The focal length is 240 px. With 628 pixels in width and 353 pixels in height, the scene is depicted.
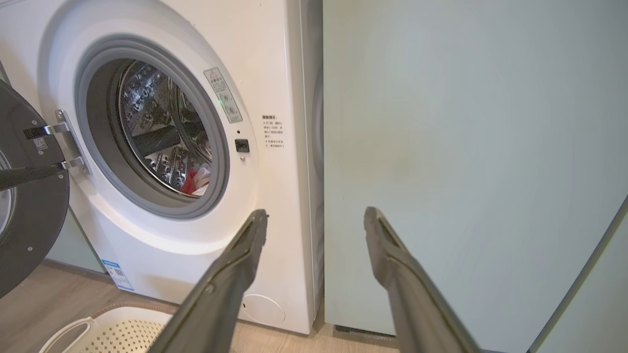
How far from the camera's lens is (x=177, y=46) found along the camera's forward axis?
0.343 m

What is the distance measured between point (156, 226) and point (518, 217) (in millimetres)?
692

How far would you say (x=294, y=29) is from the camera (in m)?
0.289

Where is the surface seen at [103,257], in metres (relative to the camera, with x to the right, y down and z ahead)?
(-0.581, 0.218, 0.636)

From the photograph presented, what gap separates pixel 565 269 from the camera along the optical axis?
0.356 metres

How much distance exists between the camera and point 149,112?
0.654 m

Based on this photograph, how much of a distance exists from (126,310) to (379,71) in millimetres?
695

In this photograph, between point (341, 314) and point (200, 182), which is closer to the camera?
point (341, 314)

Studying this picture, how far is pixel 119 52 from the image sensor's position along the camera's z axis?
0.366 meters

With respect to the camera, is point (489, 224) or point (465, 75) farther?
point (489, 224)

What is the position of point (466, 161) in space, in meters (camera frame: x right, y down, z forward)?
(0.207, -0.023, 0.319)

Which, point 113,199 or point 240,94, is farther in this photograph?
point 113,199

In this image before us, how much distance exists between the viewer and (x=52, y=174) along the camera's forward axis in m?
0.449

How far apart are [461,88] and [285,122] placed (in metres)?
0.229

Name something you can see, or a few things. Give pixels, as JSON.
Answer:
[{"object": "washing machine door", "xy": [25, 195]}]

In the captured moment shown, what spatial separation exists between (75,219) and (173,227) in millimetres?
316

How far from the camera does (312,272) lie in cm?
48.7

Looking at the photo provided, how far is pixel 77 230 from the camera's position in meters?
0.615
